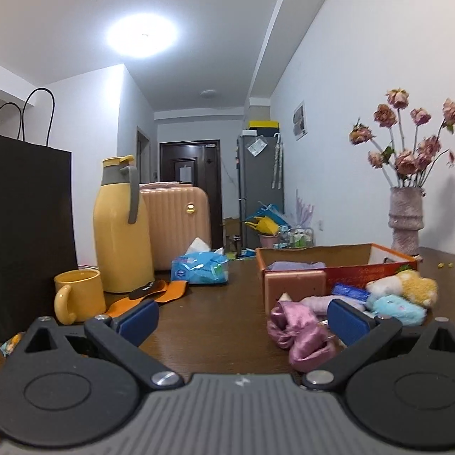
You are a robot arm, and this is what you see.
I'm trying to figure out if the yellow plush seen at (418,286) or the light blue plush seen at (399,310) is closer to the camera. Which?
light blue plush
Is the breadth of the blue tissue pack seen at (199,271) smaller than 9.7 cm? True or false?
False
Estimate depth: the yellow mug seen at (78,300). Answer in cm. Just the number.
39.0
Can you estimate how far the yellow thermos seen at (119,229) is from the yellow plush seen at (418,286) (cm)? Just the number.
61.6
From the camera, how far is the orange-red cardboard box seen at (333,274) (cm)? Just the number.
46.7
